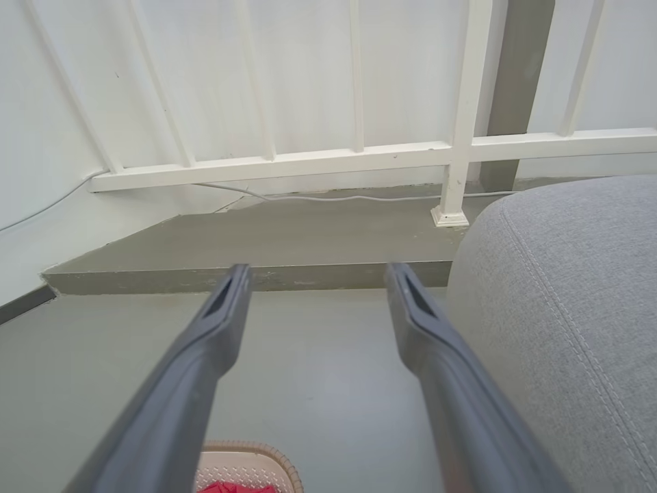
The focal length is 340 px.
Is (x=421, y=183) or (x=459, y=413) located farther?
(x=421, y=183)

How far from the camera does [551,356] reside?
0.840 feet

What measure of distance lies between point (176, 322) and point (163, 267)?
13.6 cm

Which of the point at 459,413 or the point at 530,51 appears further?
the point at 530,51

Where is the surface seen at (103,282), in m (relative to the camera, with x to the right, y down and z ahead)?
(-0.545, 0.088, 0.773)

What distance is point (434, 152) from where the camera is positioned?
2.229 feet

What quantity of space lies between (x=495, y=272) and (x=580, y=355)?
4.66 inches

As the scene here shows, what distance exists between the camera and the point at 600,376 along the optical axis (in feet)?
0.733

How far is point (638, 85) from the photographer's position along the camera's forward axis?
25.33 inches

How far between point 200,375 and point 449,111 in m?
0.953

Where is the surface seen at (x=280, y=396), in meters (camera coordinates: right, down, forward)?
(-0.078, 0.249, 0.551)

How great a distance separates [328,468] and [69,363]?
1.837 feet

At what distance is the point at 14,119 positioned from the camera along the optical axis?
61.8 centimetres

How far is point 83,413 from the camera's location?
0.550 meters

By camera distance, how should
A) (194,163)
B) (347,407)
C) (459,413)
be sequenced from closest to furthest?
(459,413) < (347,407) < (194,163)

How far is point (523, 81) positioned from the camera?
30.40 inches

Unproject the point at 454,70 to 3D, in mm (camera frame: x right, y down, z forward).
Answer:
(304, -425, 822)

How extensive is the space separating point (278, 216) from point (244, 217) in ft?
0.323

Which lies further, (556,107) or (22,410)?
(556,107)

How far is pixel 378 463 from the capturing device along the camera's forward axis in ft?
1.514

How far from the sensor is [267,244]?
78.3cm

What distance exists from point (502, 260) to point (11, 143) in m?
0.906

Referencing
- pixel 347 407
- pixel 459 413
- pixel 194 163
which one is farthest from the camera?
pixel 194 163
